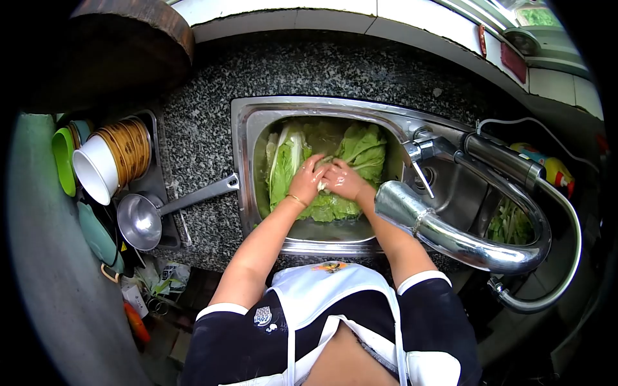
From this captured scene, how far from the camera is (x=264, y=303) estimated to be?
9.39 inches

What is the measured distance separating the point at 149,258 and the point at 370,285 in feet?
3.456

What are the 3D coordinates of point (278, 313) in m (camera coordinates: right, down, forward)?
(-0.043, 0.140, 0.216)

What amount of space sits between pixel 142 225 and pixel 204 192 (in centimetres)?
30.4

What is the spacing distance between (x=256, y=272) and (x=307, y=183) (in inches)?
8.93

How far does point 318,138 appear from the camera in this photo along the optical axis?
0.481 m

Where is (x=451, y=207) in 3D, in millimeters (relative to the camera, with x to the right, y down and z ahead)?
(487, 24, 572)

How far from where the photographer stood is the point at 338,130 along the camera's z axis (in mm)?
465

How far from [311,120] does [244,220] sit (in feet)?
0.949

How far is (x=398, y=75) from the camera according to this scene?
296 millimetres

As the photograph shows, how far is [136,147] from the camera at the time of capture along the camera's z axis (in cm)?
28.2

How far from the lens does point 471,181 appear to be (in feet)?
1.629

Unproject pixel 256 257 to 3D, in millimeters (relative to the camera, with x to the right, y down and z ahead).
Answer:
(-100, 102, 334)

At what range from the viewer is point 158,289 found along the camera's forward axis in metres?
0.850

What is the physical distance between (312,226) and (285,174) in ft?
0.561

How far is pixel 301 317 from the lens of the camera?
0.202 m

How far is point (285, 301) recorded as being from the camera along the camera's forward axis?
0.769ft
